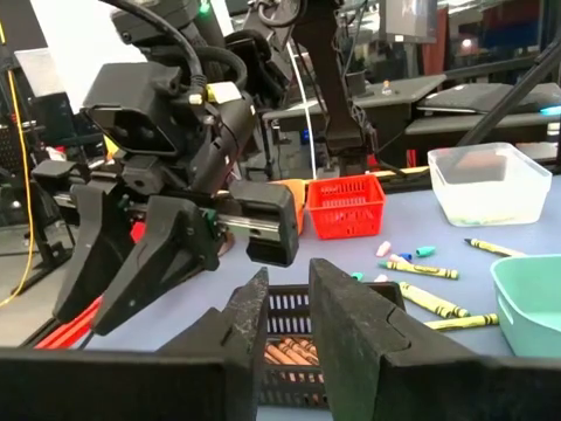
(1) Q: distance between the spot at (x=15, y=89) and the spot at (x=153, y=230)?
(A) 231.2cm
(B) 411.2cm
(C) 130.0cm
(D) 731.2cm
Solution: A
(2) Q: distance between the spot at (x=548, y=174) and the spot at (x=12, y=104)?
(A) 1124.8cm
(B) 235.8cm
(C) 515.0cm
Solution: B
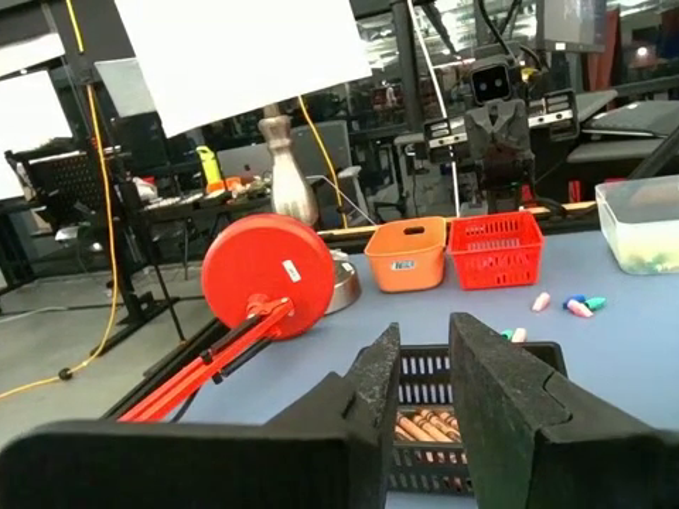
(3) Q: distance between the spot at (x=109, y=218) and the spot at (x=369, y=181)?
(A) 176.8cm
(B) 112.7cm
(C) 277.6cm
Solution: A
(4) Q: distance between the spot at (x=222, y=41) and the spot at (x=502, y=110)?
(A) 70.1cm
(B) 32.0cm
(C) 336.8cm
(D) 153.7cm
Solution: B
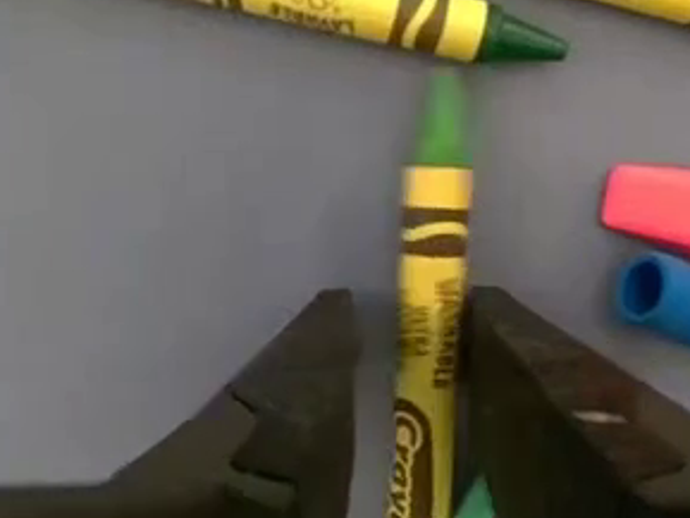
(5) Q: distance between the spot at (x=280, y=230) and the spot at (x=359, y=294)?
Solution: 1.4cm
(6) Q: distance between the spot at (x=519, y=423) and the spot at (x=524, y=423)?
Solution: 0.2cm
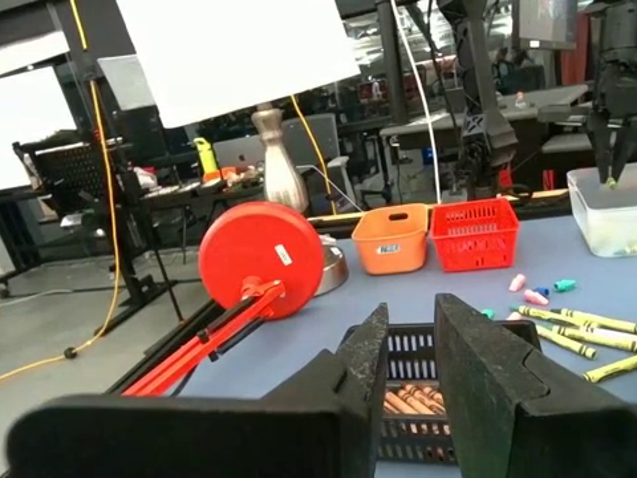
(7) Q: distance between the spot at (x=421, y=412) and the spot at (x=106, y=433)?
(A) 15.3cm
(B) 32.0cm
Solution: B
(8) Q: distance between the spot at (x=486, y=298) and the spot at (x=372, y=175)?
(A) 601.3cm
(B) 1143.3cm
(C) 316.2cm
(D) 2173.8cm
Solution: C
